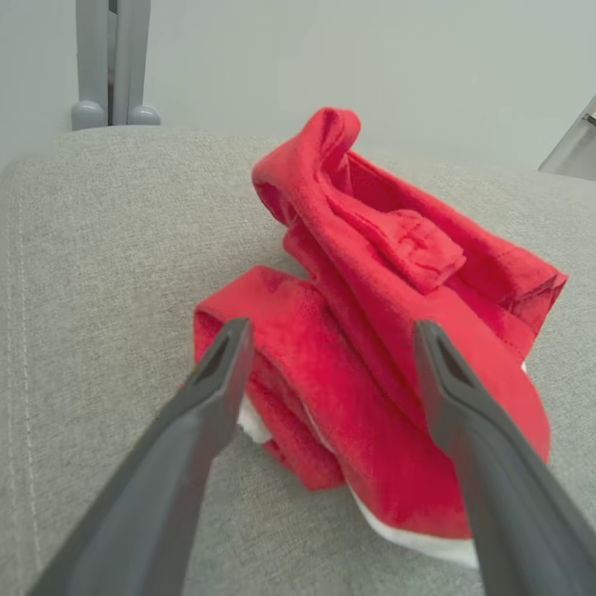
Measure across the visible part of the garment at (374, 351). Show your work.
Real size ≈ 11.9 cm
Opposite edges: (286, 467), (473, 224)
Size in the image = sqrt((473 - 286)^2 + (467 - 224)^2) = 307 px
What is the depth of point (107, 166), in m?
0.265
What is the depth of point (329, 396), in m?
0.127
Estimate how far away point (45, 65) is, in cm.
46.8
